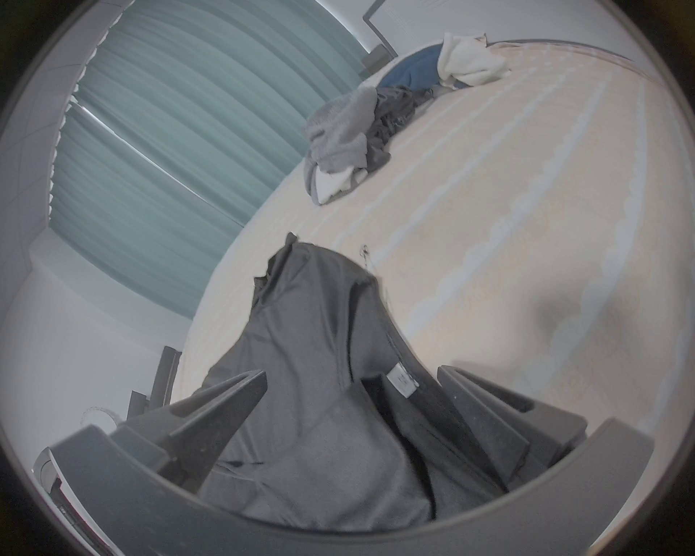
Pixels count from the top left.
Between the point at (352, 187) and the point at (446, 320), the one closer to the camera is the point at (446, 320).
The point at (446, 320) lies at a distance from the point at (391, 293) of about 52 mm.
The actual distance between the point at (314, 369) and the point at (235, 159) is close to 1604 mm.
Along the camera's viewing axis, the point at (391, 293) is 156 mm out.
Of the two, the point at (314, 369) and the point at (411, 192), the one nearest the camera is the point at (314, 369).
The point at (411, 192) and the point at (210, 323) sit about 772 mm from each other.
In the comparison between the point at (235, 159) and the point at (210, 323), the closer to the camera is the point at (210, 323).
